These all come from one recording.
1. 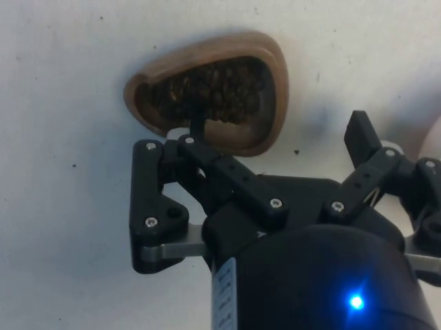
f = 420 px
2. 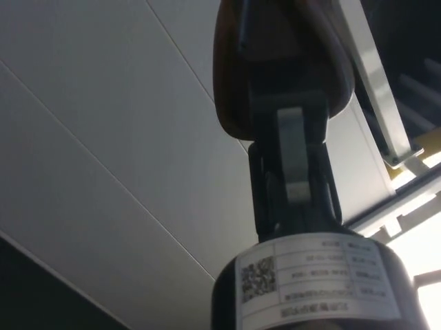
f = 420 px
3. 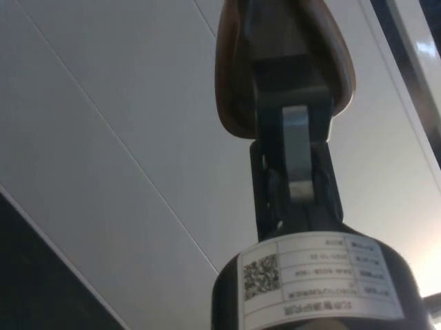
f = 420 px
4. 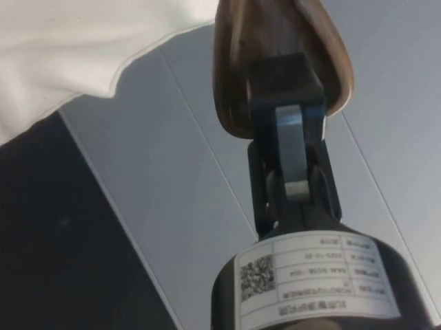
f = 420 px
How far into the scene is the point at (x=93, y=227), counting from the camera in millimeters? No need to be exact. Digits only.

1409

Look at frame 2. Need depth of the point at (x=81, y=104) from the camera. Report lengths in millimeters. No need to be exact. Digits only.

948

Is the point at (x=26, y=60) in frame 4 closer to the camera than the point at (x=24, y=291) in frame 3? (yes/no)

Yes

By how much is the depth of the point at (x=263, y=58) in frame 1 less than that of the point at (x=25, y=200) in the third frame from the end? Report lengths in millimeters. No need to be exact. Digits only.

847

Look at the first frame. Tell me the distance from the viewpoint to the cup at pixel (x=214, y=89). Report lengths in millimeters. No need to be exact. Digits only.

255

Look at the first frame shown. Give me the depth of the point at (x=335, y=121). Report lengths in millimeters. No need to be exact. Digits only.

278

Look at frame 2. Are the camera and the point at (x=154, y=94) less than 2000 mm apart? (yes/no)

Yes

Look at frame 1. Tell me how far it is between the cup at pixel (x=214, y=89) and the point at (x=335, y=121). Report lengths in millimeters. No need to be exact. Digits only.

85

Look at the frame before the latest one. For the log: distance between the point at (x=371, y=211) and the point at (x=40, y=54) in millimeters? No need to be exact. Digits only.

1107

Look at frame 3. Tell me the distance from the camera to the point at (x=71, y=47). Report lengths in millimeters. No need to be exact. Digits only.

1164

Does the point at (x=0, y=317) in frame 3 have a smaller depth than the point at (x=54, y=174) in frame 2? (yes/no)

No

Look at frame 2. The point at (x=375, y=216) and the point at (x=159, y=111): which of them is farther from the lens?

point at (x=375, y=216)

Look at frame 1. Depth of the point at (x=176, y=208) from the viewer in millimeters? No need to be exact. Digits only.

146

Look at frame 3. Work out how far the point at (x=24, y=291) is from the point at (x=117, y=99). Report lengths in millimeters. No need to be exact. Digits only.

712

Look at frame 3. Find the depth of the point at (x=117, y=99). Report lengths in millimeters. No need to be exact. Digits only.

1216

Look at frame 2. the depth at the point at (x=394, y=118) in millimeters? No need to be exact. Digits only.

1419

